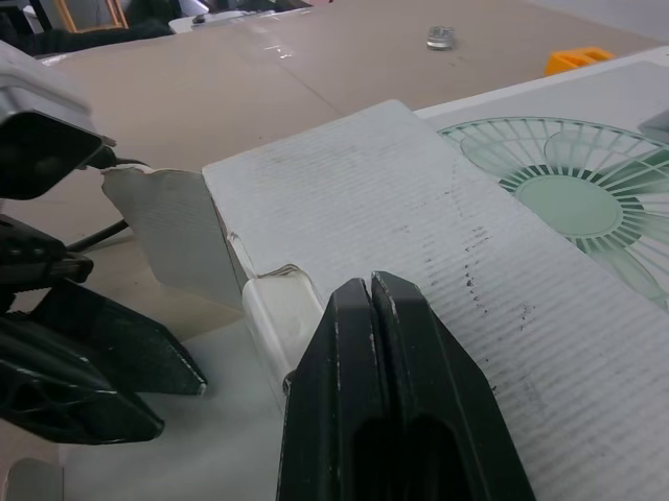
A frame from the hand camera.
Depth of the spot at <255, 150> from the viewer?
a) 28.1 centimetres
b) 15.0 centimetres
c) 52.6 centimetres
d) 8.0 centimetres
b
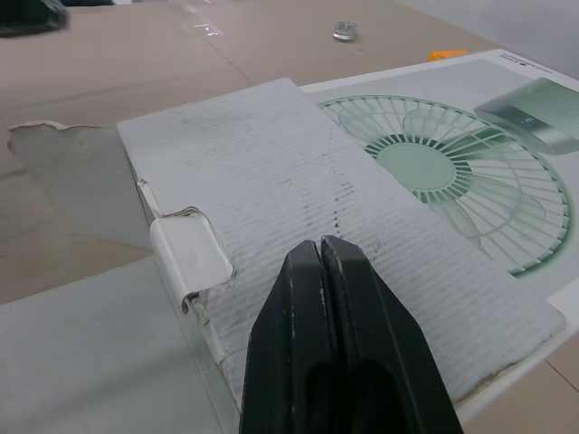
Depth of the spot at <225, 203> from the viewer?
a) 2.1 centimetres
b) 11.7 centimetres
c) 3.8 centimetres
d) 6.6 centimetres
b
